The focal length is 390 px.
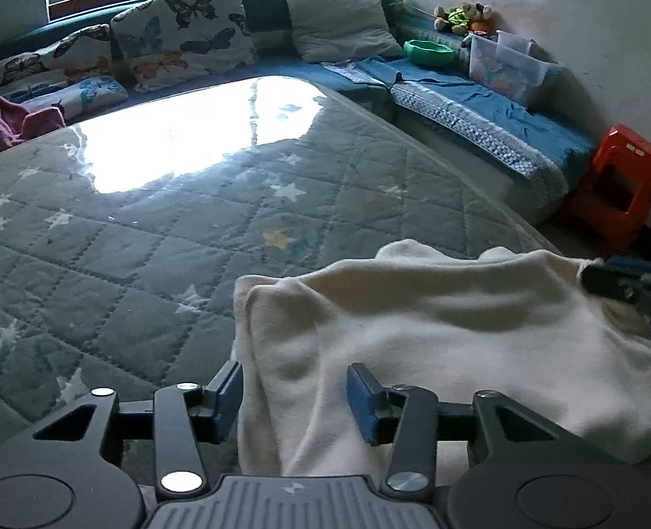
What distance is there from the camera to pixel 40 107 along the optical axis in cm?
107.3

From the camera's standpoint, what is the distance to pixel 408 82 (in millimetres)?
1576

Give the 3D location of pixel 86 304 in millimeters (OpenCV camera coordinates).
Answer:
(-153, 25, 213)

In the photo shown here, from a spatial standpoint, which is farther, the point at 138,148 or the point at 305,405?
the point at 138,148

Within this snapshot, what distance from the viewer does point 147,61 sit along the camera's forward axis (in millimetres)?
1409

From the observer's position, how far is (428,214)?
0.31 meters

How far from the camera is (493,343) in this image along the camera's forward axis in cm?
19.0

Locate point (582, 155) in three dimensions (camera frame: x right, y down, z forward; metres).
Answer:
(1.066, -0.454, 1.290)

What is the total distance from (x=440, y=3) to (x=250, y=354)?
8.346 feet

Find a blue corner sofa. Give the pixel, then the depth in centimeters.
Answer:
(476, 93), 158.9 centimeters

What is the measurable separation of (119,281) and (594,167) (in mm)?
1725

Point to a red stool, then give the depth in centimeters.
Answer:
(622, 187), 126.4 centimeters

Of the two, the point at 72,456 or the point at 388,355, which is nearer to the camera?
the point at 72,456

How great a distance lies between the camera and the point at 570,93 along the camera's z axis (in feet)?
5.05

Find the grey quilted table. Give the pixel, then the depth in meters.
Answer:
(168, 244), 0.258 meters

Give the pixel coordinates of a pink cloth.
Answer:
(12,124)

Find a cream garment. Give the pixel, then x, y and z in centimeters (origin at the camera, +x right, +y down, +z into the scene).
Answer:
(424, 322), at (5.2, 3.0, 19.7)

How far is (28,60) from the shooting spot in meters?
1.09

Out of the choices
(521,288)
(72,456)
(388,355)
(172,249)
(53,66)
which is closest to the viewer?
(72,456)

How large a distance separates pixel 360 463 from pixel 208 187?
0.25m

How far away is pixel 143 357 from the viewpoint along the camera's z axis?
0.19 meters

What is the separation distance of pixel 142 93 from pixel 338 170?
57.36 inches
